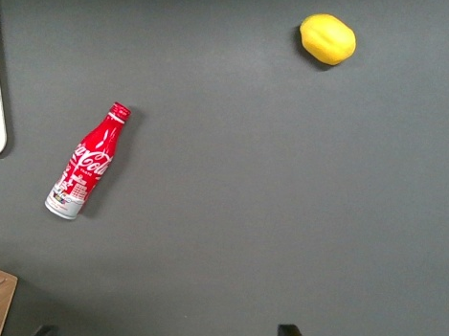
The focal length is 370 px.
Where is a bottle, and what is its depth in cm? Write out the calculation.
Position in the image: (91, 159)
Endpoints: (56, 213), (123, 106)
Size in pixels = sqrt((123 - 56)^2 + (213 - 106)^2) = 126 px
Actual size ≈ 18.4 cm
Depth = focal length * actual size / size in pixels = 370 * 18.4 / 126 = 54.0 cm
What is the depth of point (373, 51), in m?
0.543
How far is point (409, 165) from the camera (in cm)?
57.0
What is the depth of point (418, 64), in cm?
54.5
